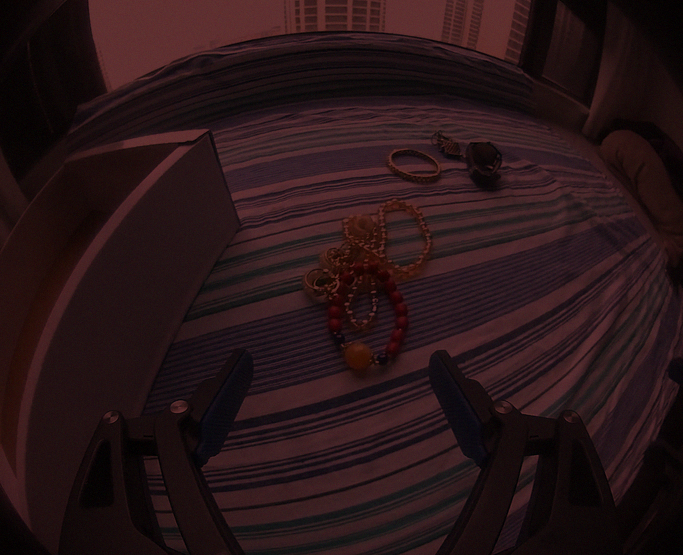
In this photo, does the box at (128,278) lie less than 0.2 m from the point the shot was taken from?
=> yes
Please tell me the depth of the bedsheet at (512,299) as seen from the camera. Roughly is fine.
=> 0.19 m
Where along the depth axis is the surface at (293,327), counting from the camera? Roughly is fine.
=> 0.18 m
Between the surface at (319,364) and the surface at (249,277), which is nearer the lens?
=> the surface at (319,364)
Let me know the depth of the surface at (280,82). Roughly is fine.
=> 0.38 m
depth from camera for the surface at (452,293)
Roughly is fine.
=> 0.20 m
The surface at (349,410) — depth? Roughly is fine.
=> 0.15 m
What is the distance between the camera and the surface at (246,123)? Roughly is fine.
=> 0.36 m
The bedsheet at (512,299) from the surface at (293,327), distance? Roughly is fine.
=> 0.18 m
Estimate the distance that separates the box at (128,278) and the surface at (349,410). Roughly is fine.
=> 0.16 m
